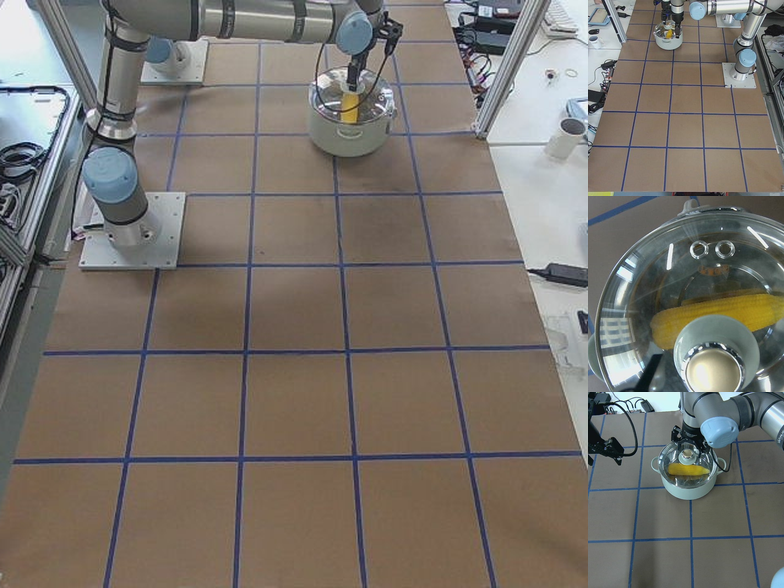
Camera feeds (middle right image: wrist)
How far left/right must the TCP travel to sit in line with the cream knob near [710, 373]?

0.4in left

